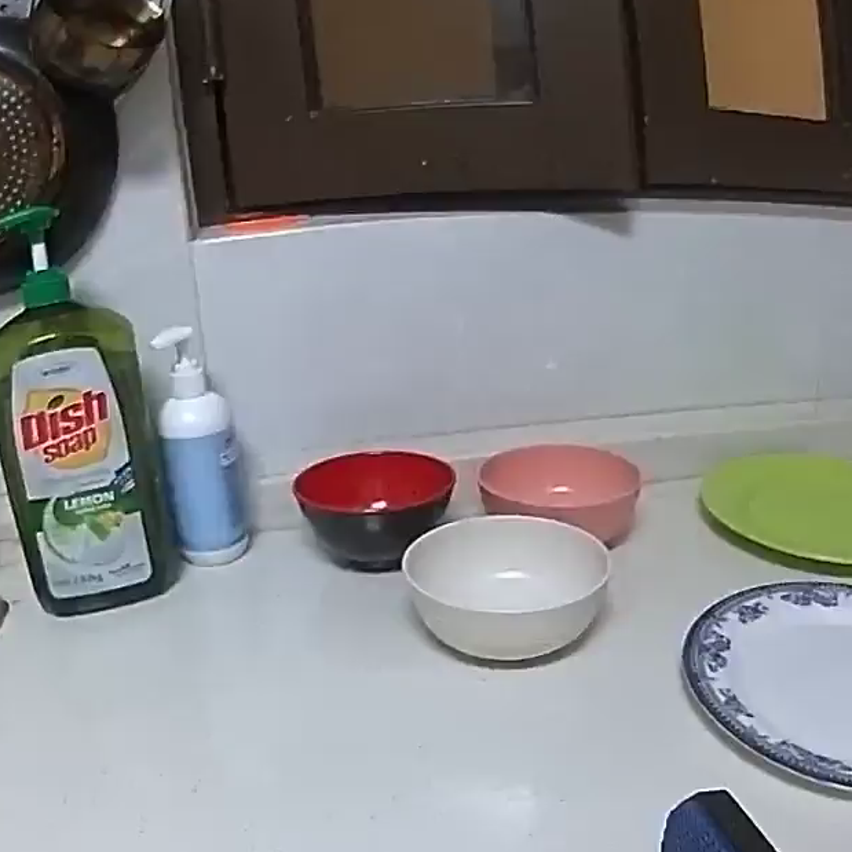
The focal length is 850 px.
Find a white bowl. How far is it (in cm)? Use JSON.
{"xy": [503, 585], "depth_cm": 55.6}
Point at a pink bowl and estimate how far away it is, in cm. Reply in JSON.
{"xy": [526, 474], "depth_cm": 66.9}
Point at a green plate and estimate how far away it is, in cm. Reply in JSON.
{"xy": [801, 505], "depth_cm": 64.0}
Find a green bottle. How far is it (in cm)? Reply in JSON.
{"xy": [66, 399], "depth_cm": 53.9}
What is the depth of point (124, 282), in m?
0.624
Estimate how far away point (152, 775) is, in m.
0.438
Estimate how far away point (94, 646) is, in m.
0.566
